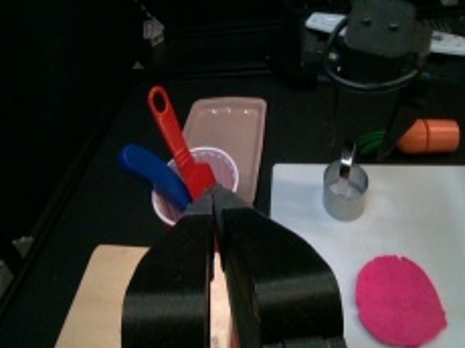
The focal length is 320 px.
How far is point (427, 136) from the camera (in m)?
0.438
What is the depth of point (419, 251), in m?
0.370
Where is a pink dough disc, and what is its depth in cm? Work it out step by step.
Position in the image: (397, 302)
Opposite edges: (363, 319), (432, 284)
Size in pixels = sqrt((432 - 363)^2 + (319 - 284)^2) = 77 px
Actual size ≈ 8.2 cm
Distance = focal length * actual size / size in pixels = 320 * 8.2 / 77 = 34.1 cm
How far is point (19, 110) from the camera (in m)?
0.489
